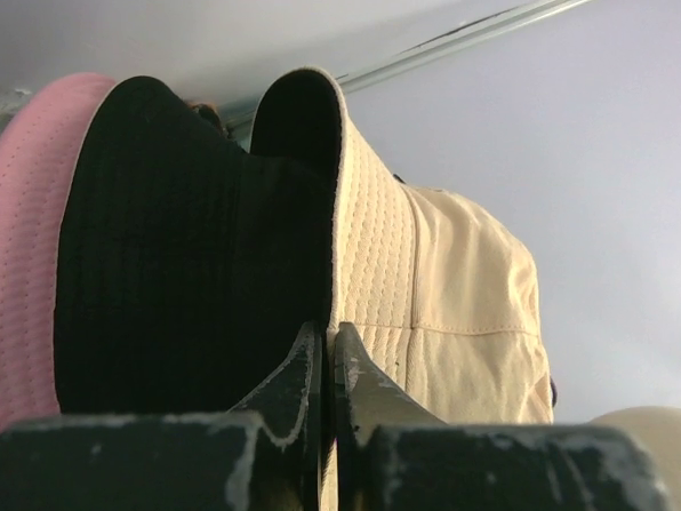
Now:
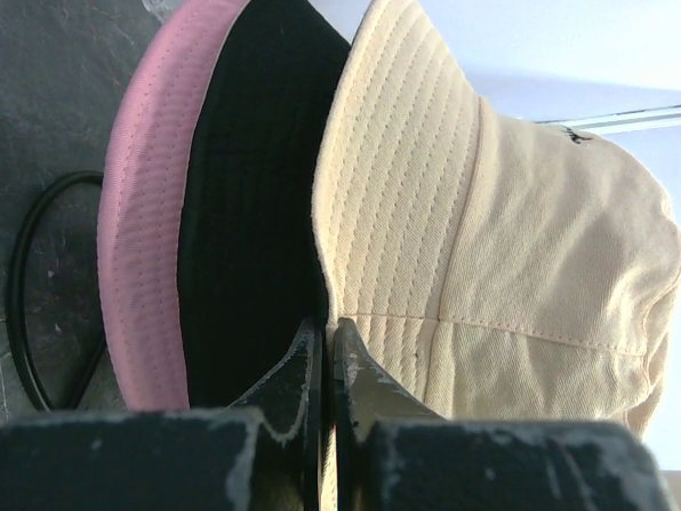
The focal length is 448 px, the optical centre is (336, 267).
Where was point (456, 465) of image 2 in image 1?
on the gripper
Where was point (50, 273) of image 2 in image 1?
out of view
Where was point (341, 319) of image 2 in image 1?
moved
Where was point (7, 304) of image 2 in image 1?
out of view
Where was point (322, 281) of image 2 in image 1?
moved
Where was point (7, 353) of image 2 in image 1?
out of view
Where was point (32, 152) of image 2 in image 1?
out of view
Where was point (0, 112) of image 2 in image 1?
out of view
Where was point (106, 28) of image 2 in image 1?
out of view
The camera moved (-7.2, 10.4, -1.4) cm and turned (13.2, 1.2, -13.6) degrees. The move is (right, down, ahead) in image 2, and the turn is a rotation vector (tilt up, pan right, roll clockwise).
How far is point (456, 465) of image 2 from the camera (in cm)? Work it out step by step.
In image 1: it moves with the camera, so can't triangulate
Estimated depth: about 3.2 cm
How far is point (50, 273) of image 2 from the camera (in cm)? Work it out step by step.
In image 1: out of view, so can't triangulate
Estimated depth: about 19.3 cm
